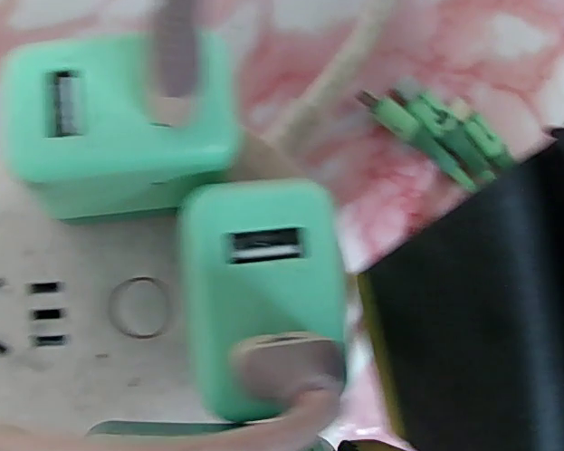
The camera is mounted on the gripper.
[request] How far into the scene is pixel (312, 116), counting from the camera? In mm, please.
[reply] I'd estimate 181mm.
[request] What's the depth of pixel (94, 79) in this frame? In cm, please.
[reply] It's about 9.6cm away.
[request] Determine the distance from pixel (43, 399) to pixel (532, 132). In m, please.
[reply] approx 0.170m
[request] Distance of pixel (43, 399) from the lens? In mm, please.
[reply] Roughly 116mm from the viewpoint.
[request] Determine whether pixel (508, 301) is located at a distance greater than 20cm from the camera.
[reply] No
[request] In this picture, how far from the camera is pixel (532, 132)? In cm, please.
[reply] The camera is 19.5cm from pixel (532, 132).
